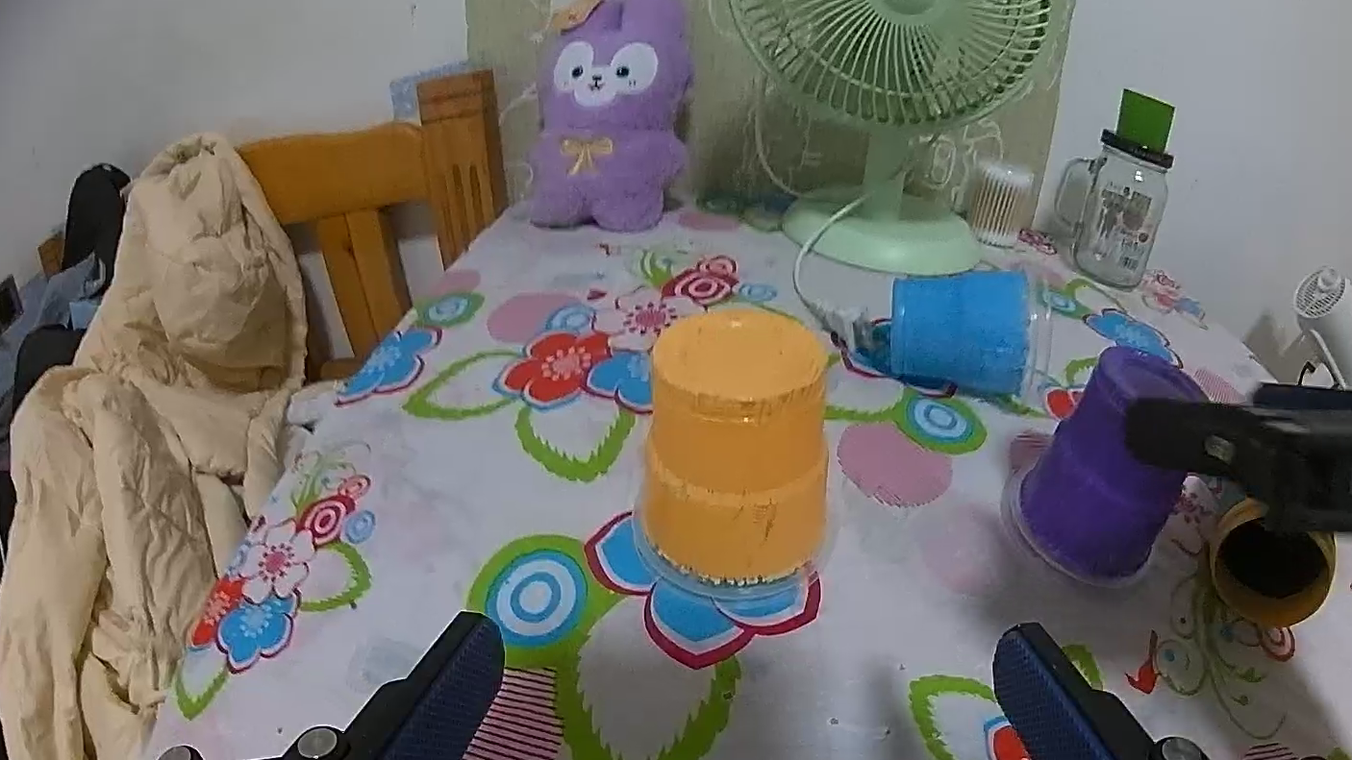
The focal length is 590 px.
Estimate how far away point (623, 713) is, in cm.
16.6
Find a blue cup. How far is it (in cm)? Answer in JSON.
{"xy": [964, 330], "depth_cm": 27.1}
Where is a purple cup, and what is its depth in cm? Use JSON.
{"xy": [1092, 508], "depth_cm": 19.3}
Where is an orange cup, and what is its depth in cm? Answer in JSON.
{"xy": [735, 491], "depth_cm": 17.7}
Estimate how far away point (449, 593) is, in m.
0.194
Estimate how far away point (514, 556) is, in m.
0.210
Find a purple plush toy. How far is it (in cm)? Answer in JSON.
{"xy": [606, 157], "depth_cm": 42.5}
